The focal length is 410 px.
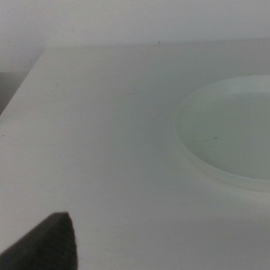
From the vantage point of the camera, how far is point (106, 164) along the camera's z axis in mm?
386

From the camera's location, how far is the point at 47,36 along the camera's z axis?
2.107ft

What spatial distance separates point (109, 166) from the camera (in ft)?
1.26

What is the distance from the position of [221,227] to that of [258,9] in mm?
399

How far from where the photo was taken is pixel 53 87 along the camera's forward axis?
53.8 centimetres

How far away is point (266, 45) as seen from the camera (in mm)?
587

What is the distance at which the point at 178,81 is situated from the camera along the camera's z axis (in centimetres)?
51.6

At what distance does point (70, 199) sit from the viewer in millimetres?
351

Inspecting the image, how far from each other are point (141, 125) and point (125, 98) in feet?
0.22

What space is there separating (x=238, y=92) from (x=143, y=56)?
0.19 meters

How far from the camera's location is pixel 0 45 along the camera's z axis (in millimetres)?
657

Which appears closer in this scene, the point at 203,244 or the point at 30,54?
the point at 203,244

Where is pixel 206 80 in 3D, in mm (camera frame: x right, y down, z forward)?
(90, -69, 510)

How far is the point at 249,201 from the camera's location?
12.53 inches

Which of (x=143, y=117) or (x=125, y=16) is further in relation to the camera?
(x=125, y=16)

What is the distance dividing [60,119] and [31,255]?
1.249 feet

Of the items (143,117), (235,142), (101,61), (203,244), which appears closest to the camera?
(203,244)

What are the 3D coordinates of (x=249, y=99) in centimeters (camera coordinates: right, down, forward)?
(13.0, -4.1, 45.0)

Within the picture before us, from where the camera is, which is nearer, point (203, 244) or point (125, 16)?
point (203, 244)

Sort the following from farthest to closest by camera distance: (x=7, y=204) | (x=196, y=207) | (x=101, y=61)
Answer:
(x=101, y=61) → (x=7, y=204) → (x=196, y=207)

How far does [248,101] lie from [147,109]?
0.376 ft

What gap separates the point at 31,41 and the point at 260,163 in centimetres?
43.1

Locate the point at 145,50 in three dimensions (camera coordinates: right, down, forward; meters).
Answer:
(0.016, -0.129, 0.620)
